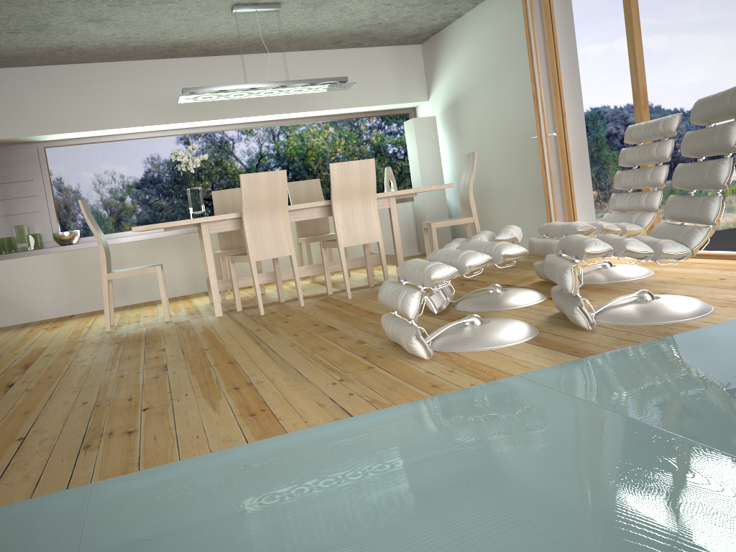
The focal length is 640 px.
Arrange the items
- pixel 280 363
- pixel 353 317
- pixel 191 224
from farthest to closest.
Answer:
pixel 191 224 > pixel 353 317 > pixel 280 363

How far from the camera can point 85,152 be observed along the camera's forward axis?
674cm

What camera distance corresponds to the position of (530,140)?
5.77 meters

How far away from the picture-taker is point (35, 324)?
599 cm

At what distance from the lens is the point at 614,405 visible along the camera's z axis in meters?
1.88

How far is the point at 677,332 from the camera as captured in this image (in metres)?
2.58

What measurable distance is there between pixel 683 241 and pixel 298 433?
1.86 m

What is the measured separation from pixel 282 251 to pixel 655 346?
9.48 ft

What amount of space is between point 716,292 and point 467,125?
3977mm

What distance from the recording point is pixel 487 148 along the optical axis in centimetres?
648

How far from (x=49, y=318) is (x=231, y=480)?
210 inches

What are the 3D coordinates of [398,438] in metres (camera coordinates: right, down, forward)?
(0.09, 0.53, 1.86)

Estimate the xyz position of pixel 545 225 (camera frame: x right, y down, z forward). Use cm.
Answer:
(119, -21, 427)

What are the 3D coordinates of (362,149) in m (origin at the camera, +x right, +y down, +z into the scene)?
(-0.07, -1.30, 7.76)

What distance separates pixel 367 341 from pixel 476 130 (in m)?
3.99

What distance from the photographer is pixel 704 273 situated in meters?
3.79

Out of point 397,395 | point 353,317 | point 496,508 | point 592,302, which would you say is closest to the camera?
point 496,508

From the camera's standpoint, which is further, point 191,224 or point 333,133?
point 333,133

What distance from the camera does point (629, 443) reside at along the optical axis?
161 cm

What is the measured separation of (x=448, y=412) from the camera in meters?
2.01

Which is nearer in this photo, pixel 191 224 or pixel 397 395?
pixel 397 395

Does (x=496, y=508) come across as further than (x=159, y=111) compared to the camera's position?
No

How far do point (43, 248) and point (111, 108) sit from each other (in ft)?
5.31
